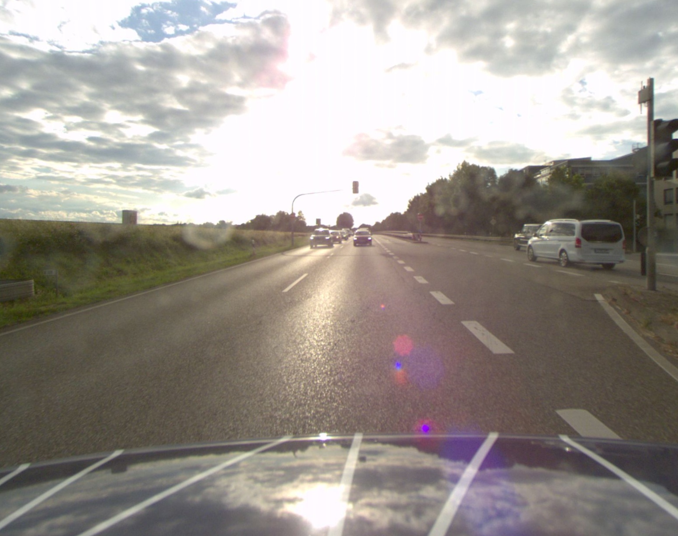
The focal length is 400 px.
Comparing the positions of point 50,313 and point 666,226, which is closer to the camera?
point 50,313

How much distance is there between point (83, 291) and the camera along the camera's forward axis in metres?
13.4

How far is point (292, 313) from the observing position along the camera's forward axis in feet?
26.7

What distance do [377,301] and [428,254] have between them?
16.1 meters

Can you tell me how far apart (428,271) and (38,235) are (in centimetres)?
1355

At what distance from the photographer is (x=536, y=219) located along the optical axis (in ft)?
153

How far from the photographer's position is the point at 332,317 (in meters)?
7.70

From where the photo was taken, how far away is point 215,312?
338 inches

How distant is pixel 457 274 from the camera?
44.9 feet

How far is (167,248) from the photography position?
72.3 ft

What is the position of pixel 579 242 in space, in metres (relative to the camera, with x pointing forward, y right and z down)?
(14.02, 8.78, -0.94)

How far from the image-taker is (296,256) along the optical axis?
24975 millimetres

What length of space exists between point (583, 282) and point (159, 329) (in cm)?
1144

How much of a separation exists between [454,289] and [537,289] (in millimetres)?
2096

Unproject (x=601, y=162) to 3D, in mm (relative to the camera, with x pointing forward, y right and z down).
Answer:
(70172, 48979, -19583)

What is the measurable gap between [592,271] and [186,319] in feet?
42.4

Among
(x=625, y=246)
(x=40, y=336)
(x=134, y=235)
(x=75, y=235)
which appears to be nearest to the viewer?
(x=40, y=336)

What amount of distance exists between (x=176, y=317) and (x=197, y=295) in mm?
2655

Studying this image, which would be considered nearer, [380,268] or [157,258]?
[380,268]

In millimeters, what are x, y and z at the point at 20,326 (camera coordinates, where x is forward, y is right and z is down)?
(7801, -5813, 1037)

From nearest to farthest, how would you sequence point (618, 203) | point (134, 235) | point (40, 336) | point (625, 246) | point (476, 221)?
1. point (40, 336)
2. point (625, 246)
3. point (134, 235)
4. point (618, 203)
5. point (476, 221)

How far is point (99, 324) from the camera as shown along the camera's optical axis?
783cm
